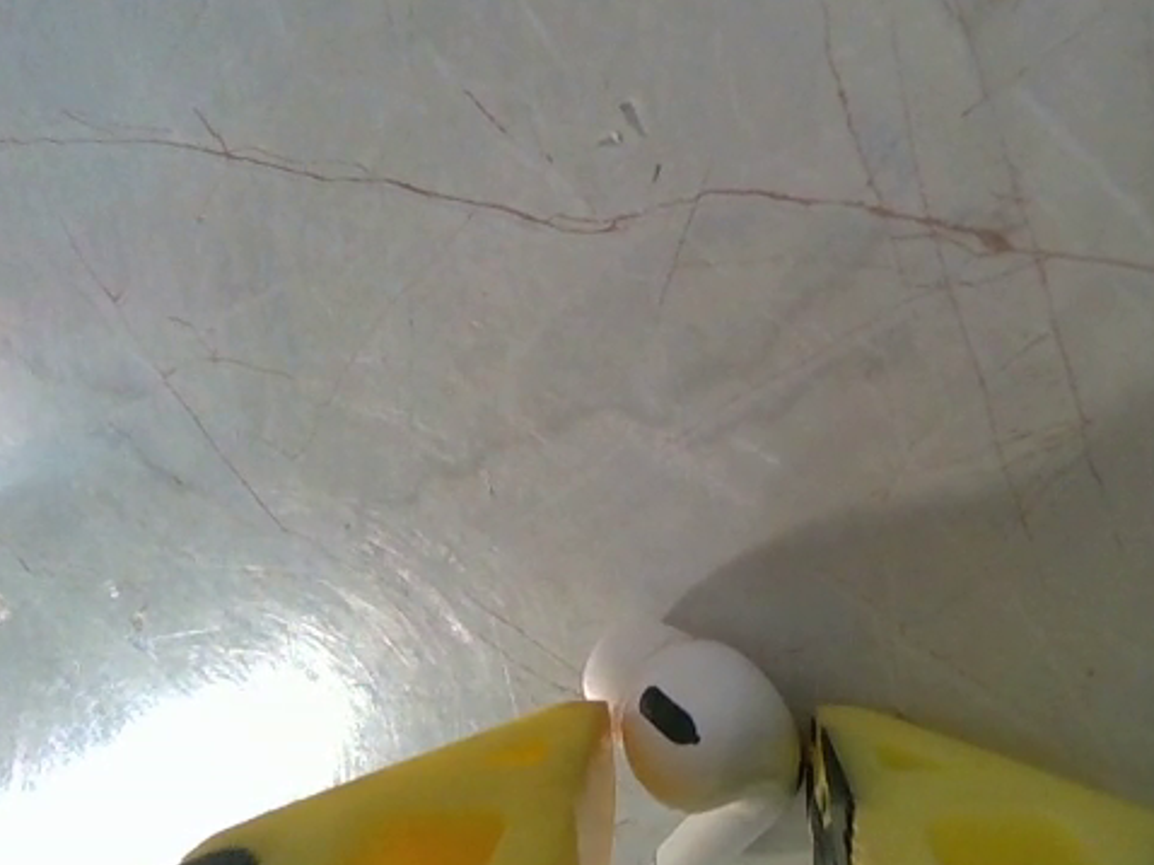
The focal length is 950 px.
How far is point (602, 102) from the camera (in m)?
0.088
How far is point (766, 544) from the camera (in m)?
0.091
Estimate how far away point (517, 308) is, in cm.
10.0
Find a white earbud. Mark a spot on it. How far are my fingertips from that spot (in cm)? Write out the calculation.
Where the fingertips would meet: at (716, 755), depth ≈ 9.3 cm
White earbud: at (694, 738), depth ≈ 8.7 cm
Forward = object depth - fingertip depth = 8.7 - 9.3 = -0.6 cm
Right of the fingertips ≈ -0.2 cm
Down from the fingertips ≈ -0.4 cm
Straight-line distance = sqrt(forward^2 + right^2 + down^2) = sqrt((-0.6)^2 + (-0.2)^2 + (-0.4)^2) = 0.7 cm
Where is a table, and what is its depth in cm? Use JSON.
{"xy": [667, 177], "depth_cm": 8.6}
